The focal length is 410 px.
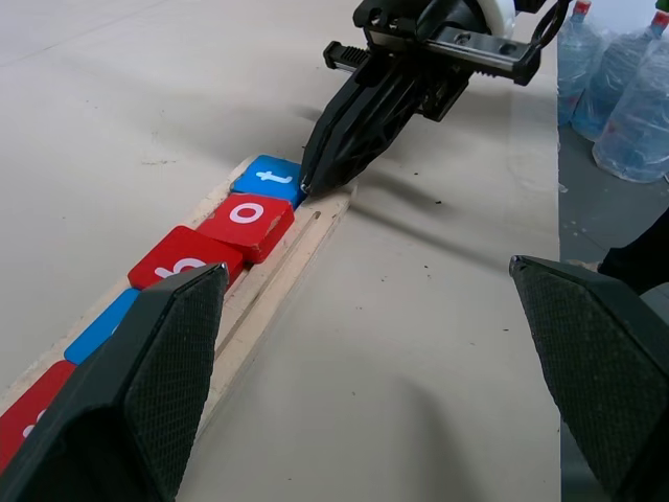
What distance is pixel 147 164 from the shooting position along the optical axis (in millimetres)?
218

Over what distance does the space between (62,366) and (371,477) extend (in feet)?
0.328

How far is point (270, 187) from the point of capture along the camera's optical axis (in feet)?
0.638

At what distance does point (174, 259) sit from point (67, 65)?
0.243 meters

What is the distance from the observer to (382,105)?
180 mm

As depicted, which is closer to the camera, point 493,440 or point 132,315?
point 132,315

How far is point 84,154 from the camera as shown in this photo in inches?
8.80

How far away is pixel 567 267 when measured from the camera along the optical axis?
87 mm

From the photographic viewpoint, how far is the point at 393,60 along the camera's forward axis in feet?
0.610

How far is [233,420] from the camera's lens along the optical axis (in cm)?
12.7

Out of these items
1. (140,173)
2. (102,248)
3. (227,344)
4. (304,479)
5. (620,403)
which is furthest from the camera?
(140,173)

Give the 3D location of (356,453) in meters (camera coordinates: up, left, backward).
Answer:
(-0.061, -0.007, -0.123)

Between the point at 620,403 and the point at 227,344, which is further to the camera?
the point at 227,344

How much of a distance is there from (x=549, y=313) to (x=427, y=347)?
6.7 centimetres

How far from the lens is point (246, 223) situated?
6.71 inches

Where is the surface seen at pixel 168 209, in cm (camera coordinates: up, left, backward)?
(1.9, 7.7, -19.2)

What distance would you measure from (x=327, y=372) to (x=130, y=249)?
0.100m

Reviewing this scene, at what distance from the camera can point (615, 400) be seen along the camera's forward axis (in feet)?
0.219

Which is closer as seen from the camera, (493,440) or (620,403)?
(620,403)

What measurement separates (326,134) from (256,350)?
0.326 feet

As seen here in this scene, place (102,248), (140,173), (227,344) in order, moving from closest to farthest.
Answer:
(227,344), (102,248), (140,173)

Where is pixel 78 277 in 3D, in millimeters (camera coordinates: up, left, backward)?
(-11, 101, -163)

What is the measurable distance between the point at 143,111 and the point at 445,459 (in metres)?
0.252
